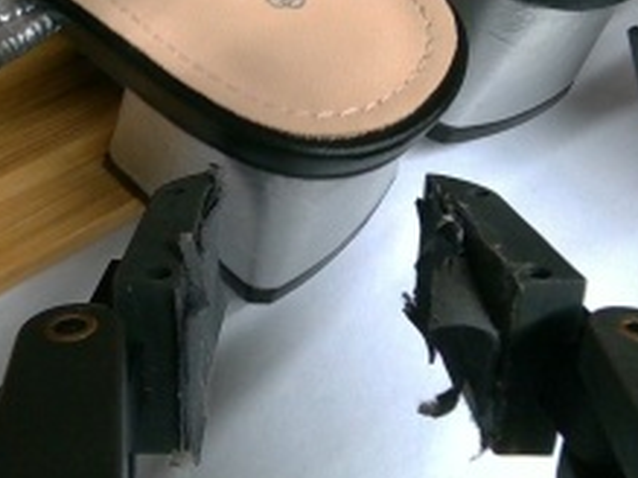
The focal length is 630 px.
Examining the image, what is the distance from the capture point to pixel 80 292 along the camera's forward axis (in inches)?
5.33

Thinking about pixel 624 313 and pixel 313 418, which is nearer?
pixel 624 313

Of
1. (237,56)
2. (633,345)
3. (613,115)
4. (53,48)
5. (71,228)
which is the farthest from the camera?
(613,115)

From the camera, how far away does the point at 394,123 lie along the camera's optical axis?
94mm

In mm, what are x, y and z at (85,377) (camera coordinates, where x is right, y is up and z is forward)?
(-24, -14, 63)

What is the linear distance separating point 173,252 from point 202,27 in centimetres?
4.0

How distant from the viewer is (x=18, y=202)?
0.429 feet

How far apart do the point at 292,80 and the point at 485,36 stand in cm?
6.3

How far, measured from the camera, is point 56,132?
0.143 metres

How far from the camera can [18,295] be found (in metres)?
0.132

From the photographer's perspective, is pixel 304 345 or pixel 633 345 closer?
pixel 633 345

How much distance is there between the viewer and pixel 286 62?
97 mm

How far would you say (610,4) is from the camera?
12.9 cm

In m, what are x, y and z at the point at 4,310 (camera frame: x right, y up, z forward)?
(-0.067, -0.015, 0.130)

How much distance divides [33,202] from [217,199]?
5.9 centimetres

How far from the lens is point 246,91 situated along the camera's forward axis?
0.093 m

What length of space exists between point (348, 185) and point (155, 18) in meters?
0.042

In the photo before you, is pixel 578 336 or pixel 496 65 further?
pixel 496 65

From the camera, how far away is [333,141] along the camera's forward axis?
0.091m

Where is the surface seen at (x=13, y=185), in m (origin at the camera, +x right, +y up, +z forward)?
(-0.067, 0.012, 0.132)

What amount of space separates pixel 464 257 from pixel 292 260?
0.102 ft

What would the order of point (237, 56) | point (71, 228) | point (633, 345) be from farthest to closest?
point (71, 228)
point (237, 56)
point (633, 345)
